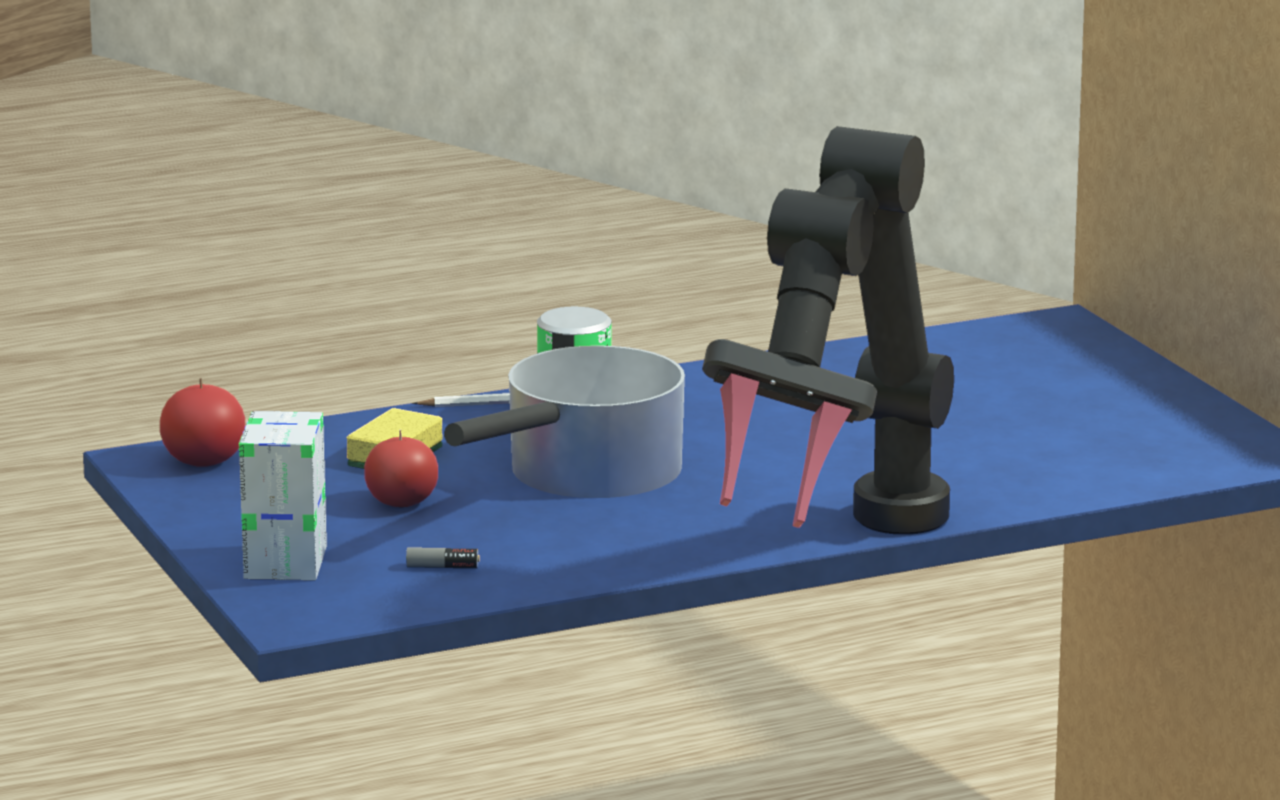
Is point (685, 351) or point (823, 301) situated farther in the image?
point (685, 351)

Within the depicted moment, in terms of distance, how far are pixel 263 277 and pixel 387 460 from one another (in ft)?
9.072

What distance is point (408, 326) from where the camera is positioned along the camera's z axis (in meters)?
6.540

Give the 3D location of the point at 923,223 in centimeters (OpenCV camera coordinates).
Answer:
(45.1, -28.1, 679.7)

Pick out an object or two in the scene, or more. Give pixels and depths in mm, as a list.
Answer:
- box (283,495): 3865 mm
- pencil (466,400): 4315 mm

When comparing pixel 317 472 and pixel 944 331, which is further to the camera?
pixel 944 331

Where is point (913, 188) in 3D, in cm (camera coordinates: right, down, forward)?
(24.4, -18.9, 381.7)

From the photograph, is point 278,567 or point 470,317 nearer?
point 278,567

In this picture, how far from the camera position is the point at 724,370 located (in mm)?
3712

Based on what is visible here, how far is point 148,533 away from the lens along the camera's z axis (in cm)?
401.8

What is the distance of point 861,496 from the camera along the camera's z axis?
400.3 centimetres

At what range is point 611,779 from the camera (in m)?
5.034

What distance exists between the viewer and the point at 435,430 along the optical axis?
4.192 m

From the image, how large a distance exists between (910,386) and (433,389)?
7.849ft

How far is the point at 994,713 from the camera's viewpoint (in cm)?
520.8

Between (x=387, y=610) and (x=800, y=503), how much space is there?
0.404 meters

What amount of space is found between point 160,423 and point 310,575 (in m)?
0.333

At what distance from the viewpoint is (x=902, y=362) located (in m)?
3.936
